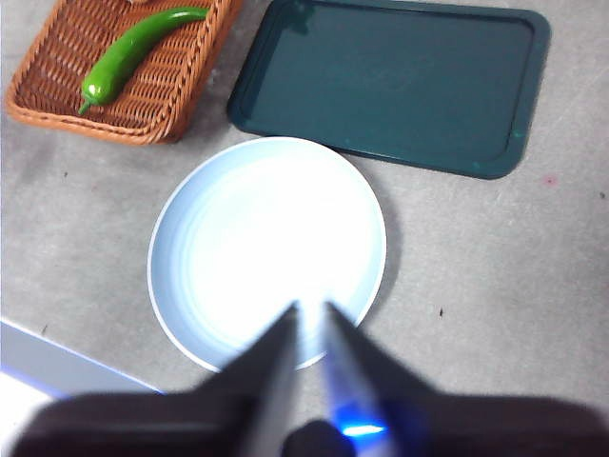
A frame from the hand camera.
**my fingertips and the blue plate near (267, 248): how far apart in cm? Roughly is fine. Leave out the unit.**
25

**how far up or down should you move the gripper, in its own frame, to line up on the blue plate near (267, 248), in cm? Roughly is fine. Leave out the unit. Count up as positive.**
-8

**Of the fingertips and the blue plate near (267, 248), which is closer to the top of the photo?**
the blue plate near (267, 248)

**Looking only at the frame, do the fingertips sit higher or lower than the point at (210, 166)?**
lower

